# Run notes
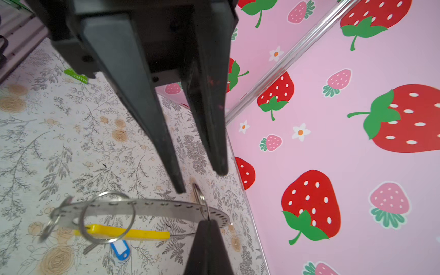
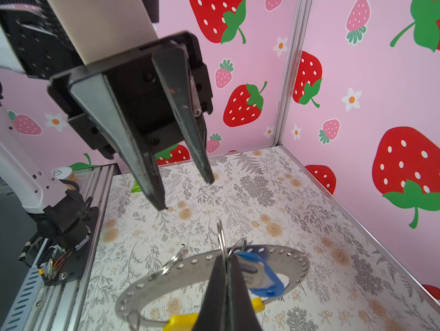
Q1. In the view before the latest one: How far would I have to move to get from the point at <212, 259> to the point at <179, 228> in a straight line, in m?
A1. approx. 0.396 m

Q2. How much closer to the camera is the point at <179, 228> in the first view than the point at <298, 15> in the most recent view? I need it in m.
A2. 0.213 m

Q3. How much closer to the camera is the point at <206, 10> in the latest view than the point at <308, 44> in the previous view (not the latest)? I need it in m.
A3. 0.141 m

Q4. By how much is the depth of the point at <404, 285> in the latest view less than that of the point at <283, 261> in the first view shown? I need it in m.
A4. 0.141 m

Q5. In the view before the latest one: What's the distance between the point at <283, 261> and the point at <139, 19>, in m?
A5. approx. 0.671 m

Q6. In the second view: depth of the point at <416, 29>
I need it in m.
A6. approx. 0.368 m

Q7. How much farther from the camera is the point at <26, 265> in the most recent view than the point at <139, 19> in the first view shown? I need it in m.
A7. 0.385 m

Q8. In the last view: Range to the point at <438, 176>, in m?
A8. approx. 0.373 m

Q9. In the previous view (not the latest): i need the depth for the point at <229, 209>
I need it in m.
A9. approx. 0.573 m

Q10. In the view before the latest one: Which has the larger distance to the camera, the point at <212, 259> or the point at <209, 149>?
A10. the point at <209, 149>

